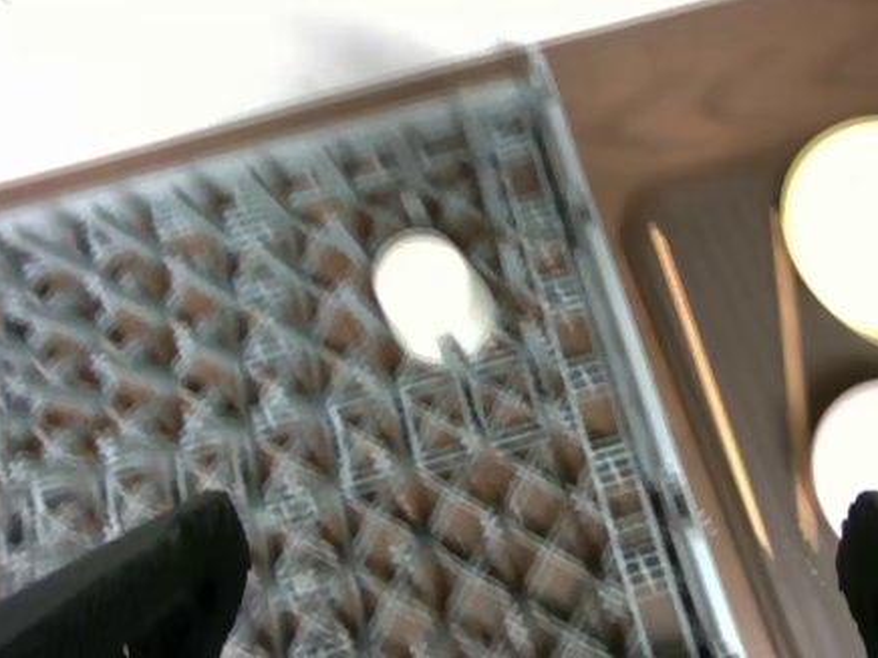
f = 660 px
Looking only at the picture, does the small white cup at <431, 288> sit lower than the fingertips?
No

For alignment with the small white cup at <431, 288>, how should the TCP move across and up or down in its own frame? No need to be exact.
6cm left; 10cm down

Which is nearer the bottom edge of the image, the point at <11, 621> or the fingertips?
The point at <11, 621>

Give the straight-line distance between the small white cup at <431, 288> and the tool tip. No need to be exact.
Around 31cm

